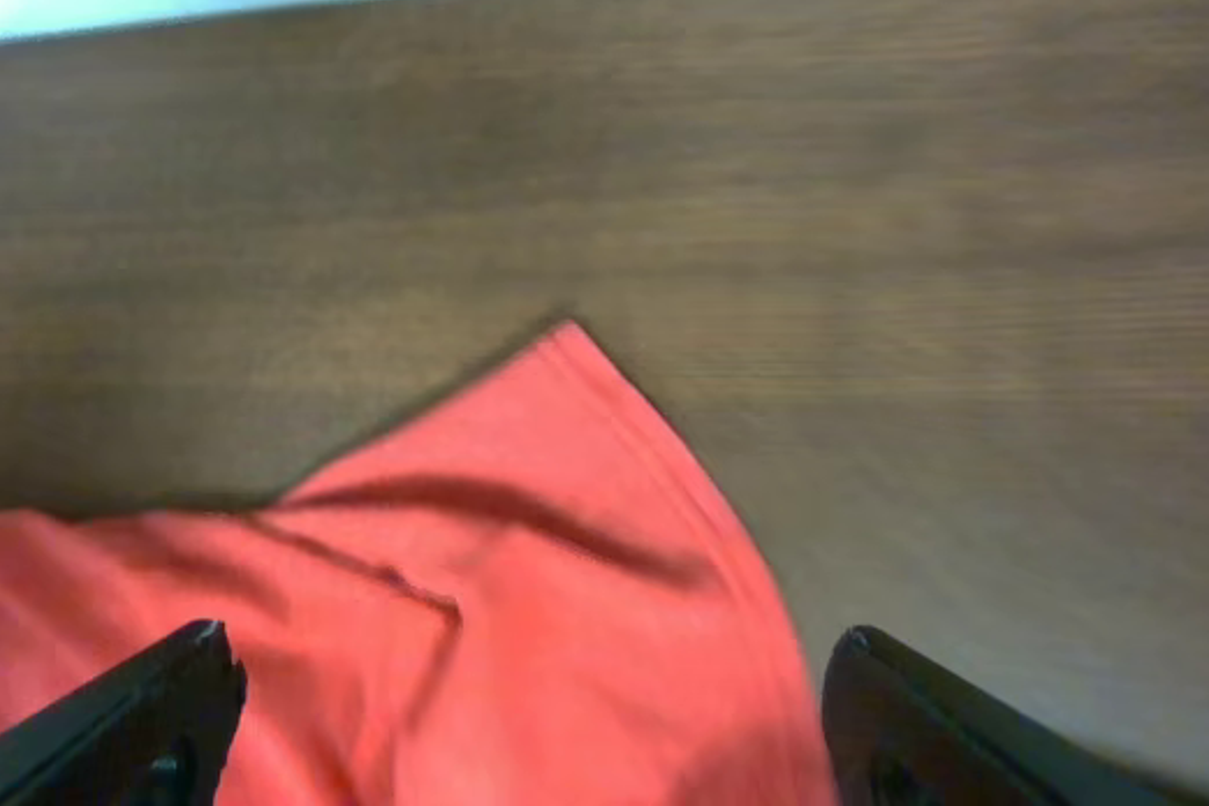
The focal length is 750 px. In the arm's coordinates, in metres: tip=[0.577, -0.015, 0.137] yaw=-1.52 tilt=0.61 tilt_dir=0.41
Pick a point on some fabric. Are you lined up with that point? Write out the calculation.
Fabric: pixel (494, 598)
Where the gripper would land, going straight down: (639, 564)
Error right in the picture ≈ -0.047 m
Error up in the picture ≈ -0.012 m
Picture right, in the arm's axes = (cos(yaw), sin(yaw)) = (cos(-1.52), sin(-1.52)) = (0.051, -0.999)
Picture up, in the arm's axes = (-sin(yaw), cos(yaw)) = (0.999, 0.051)
Move = error right × picture right + error up × picture up = -0.047 × (0.051, -0.999) + (-0.012) × (0.999, 0.051) = (-0.014, 0.046) m
New position = tip + move = (0.577, -0.015) + (-0.014, 0.046) = (0.563, 0.031) m
Length of the move = √((-0.014)² + 0.046²) = 0.048 m
Lined up (within 0.02 m)? 0.048 ≥ 0.02, so no
